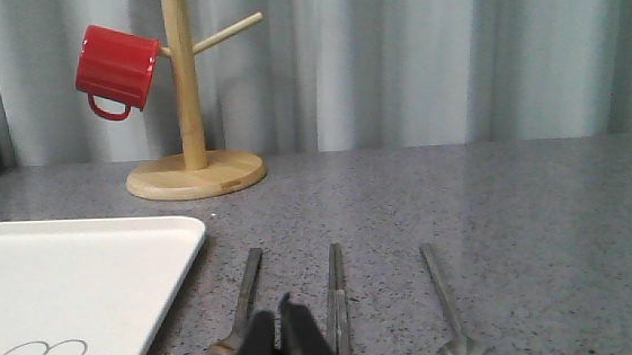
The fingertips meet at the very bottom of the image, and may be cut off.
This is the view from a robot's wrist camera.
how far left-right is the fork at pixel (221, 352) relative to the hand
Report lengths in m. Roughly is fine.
It comes to 0.03 m left.
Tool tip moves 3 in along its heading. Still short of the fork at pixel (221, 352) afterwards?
Yes.
